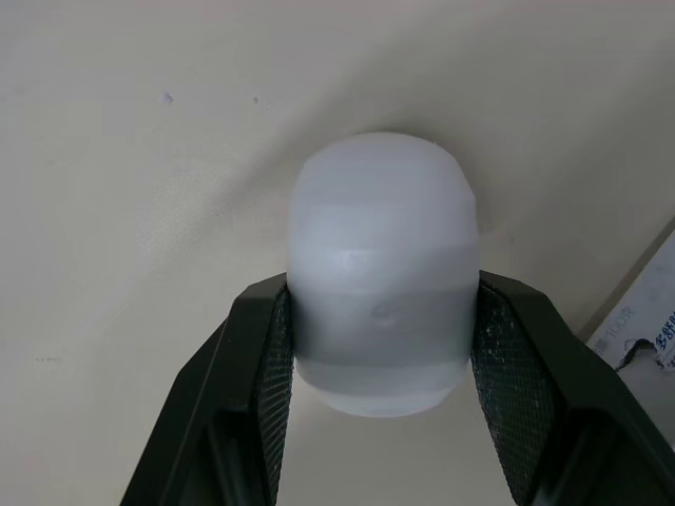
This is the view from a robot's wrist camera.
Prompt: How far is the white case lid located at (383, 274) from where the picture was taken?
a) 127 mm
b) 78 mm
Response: b

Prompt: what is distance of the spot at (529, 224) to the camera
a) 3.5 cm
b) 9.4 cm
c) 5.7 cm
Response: b

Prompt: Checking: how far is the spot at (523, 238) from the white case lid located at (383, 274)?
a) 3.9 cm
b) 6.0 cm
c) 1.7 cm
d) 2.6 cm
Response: a

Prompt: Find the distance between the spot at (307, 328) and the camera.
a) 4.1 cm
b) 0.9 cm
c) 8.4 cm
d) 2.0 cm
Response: c

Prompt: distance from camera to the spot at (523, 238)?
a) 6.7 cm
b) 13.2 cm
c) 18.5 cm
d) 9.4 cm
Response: d

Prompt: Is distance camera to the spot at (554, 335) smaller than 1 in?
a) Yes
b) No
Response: b

